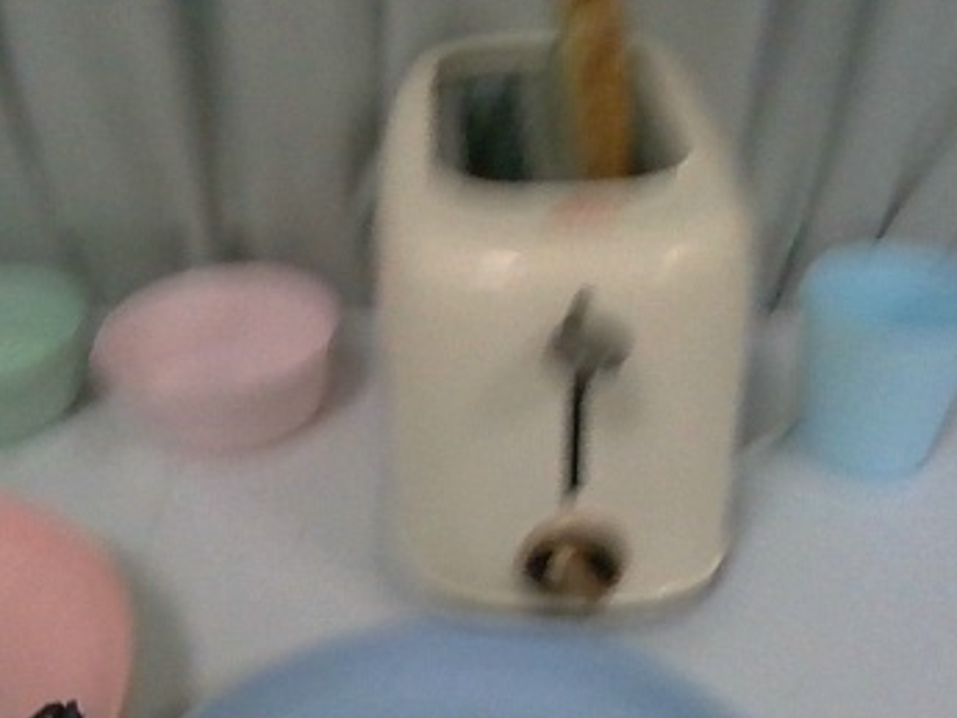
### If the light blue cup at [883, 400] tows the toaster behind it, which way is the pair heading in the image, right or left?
right

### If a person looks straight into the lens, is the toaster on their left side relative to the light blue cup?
no

